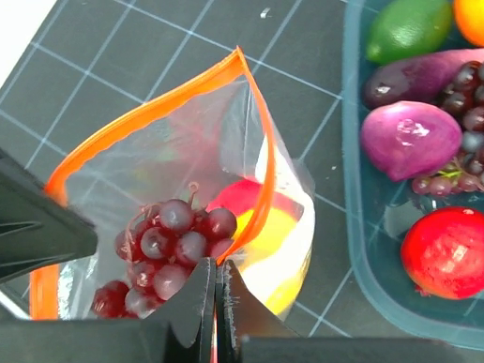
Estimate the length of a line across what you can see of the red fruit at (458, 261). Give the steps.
Real size ≈ 7.2 cm
Edge pixels: (428, 215), (479, 292)
Size in the image = √((479 − 428)² + (292 − 215)²) = 92 px
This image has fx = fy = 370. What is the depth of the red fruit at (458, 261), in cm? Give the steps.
Depth = focal length × real size / size in the image = 370 × 7.2 / 92 = 29.0 cm
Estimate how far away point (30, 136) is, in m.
0.497
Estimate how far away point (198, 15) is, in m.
0.466
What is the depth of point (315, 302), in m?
0.375
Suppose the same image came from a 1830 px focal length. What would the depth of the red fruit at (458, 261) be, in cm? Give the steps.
Depth = focal length × real size / size in the image = 1830 × 7.2 / 92 = 143.2 cm
